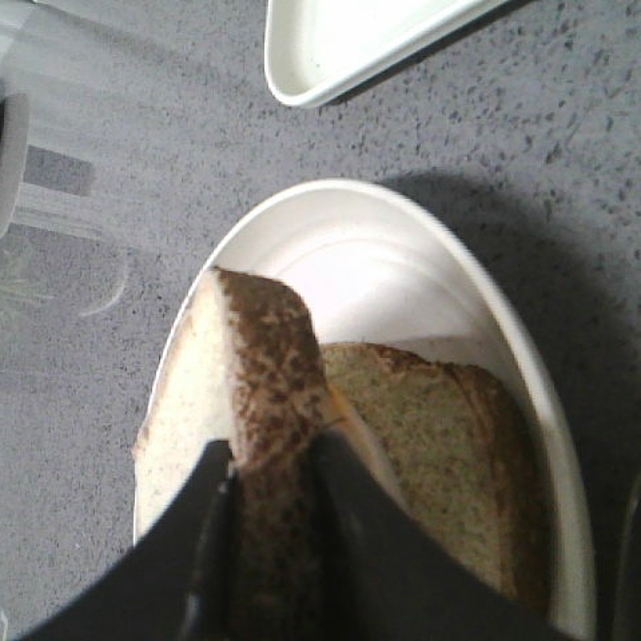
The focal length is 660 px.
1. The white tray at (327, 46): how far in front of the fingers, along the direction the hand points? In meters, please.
0.147 m along the approach axis.
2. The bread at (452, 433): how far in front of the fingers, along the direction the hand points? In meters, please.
0.017 m along the approach axis.
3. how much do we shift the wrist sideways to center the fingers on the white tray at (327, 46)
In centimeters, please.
1.6 cm to the right or so.
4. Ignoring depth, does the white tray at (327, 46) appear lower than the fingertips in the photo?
No.
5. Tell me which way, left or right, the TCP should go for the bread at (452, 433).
Right, as far as I can tell.
